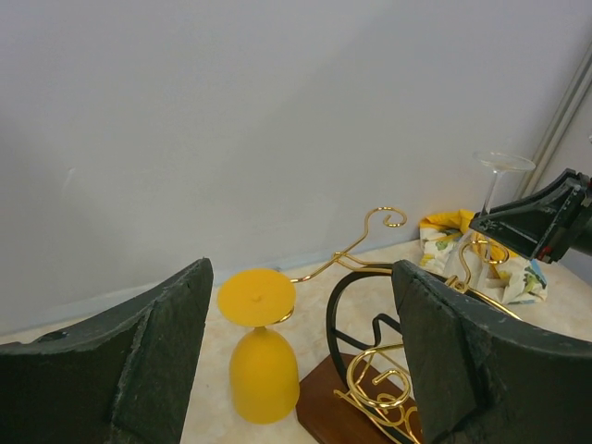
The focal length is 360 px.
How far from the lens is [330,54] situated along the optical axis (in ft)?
1.745

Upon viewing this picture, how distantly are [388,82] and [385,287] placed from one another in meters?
0.374

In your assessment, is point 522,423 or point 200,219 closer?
point 522,423

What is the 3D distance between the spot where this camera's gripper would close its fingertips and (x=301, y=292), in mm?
542

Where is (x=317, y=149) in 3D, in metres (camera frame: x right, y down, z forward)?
(0.029, -0.126, 0.625)

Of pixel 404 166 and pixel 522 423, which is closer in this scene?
pixel 522 423

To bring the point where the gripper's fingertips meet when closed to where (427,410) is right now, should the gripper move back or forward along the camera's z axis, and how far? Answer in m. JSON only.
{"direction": "back", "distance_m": 0.041}

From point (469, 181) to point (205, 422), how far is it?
0.718 meters

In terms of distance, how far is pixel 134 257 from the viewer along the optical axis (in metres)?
0.619

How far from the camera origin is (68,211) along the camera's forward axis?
529 mm

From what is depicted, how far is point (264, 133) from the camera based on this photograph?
0.571m

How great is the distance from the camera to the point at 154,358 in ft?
0.306

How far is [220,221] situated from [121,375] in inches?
22.67

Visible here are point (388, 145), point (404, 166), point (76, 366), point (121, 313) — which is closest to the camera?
point (76, 366)

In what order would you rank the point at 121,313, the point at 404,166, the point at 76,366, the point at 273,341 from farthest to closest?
the point at 404,166 → the point at 273,341 → the point at 121,313 → the point at 76,366

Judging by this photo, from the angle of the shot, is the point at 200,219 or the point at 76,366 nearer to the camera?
the point at 76,366

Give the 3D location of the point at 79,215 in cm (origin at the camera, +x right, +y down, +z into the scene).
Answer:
(-33.3, -1.1, 53.8)

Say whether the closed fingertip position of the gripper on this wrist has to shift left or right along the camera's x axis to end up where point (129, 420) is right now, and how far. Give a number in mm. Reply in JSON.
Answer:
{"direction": "left", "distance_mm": 39}

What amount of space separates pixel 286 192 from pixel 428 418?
1.850 ft

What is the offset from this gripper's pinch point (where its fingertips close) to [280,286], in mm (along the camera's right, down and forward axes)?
(-21, 44, 207)

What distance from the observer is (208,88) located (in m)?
0.497

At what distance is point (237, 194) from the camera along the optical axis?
2.037 ft

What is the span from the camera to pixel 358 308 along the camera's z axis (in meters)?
0.657

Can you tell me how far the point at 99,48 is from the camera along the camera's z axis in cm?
42.4

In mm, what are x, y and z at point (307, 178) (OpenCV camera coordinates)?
(12, -80, 655)

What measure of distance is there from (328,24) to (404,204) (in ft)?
1.371

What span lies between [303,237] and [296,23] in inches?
15.38
